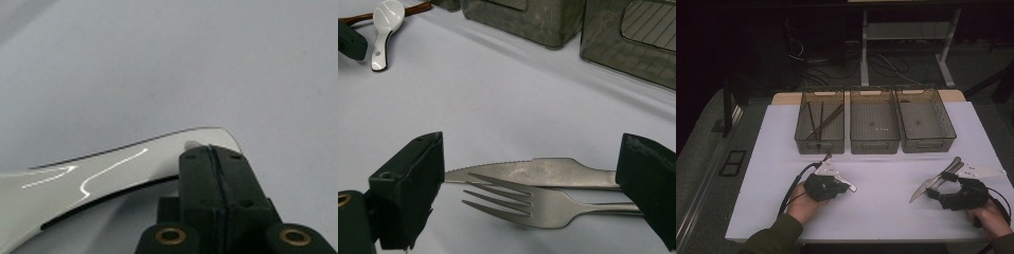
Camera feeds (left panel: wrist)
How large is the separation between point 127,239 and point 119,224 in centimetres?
1.0

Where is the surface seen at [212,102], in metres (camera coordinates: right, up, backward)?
(0.017, 0.009, -0.143)

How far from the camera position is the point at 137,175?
0.101m

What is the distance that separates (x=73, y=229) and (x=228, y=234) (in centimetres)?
4.9

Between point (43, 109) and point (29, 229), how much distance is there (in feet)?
0.172

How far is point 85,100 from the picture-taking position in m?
0.137

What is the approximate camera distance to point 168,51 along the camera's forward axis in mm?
154

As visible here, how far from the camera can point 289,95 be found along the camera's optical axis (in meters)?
0.150

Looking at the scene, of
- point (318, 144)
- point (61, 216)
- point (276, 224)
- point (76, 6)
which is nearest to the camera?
point (276, 224)

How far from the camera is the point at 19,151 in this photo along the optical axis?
4.85 inches

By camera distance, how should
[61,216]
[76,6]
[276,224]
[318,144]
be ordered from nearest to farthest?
1. [276,224]
2. [61,216]
3. [318,144]
4. [76,6]

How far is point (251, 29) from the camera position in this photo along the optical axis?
0.167m

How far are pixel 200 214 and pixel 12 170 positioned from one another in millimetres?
73

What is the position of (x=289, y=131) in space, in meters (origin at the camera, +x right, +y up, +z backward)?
(0.047, -0.002, -0.140)

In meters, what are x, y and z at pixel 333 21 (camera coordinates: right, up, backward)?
(0.079, 0.050, -0.178)

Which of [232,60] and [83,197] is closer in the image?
[83,197]

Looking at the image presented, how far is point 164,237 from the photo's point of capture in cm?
6.7

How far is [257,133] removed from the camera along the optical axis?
0.138 m

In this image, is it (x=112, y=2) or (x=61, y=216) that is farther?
(x=112, y=2)

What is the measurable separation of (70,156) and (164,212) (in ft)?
0.179

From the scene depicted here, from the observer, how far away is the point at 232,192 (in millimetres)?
79

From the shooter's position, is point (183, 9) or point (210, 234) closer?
point (210, 234)

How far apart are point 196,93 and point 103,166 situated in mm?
57
